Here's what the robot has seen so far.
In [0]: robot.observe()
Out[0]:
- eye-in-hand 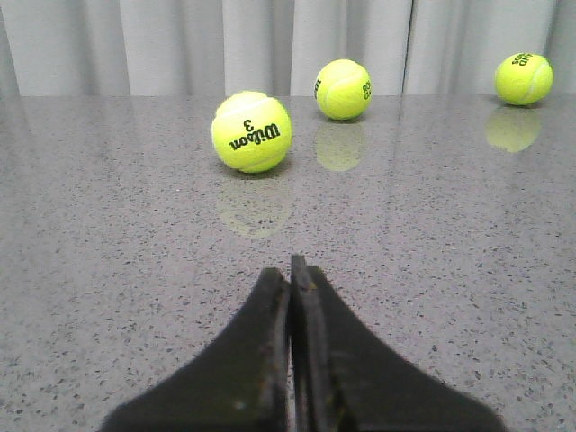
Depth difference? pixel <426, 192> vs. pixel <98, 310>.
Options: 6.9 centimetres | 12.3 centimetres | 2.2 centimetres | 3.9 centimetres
12.3 centimetres
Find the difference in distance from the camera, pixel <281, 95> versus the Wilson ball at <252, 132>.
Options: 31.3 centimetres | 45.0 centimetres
31.3 centimetres
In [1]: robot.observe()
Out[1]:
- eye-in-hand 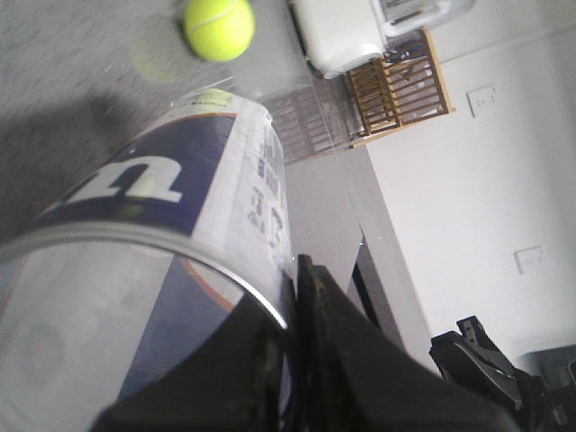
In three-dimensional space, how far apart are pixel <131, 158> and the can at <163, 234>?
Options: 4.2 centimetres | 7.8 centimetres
4.2 centimetres
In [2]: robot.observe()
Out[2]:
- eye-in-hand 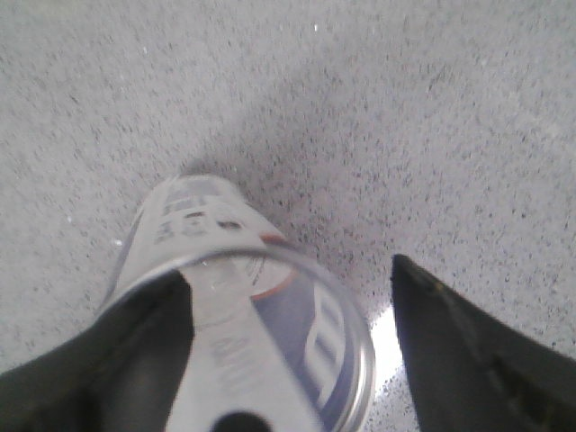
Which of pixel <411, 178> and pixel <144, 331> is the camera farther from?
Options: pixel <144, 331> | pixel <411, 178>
pixel <411, 178>
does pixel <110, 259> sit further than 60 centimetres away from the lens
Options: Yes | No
No
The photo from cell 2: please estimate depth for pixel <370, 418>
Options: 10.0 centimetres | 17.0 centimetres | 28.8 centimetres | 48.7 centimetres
28.8 centimetres
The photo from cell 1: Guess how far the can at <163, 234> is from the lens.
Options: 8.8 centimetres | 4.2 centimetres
8.8 centimetres
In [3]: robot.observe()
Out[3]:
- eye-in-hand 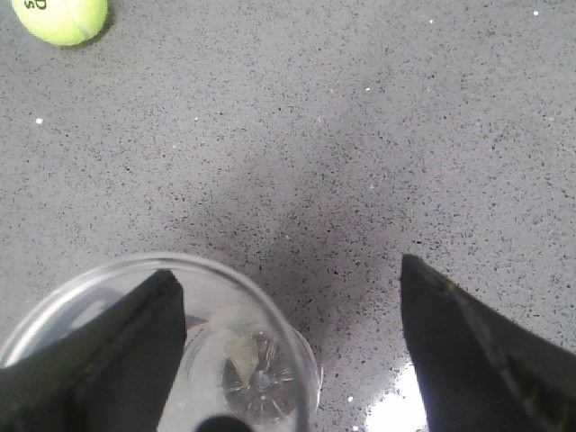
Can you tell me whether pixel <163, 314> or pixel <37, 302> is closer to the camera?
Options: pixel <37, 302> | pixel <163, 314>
pixel <163, 314>
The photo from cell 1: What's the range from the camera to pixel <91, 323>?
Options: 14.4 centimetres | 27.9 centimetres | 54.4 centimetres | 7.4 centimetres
14.4 centimetres
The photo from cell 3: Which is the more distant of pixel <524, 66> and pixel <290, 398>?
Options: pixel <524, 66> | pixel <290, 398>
pixel <524, 66>
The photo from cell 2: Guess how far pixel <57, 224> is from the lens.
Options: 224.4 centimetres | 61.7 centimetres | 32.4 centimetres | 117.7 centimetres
32.4 centimetres
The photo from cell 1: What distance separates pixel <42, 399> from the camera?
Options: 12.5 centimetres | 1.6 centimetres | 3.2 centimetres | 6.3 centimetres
12.5 centimetres
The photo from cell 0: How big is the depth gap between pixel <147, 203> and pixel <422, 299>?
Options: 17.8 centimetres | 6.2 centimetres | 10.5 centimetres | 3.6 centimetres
10.5 centimetres
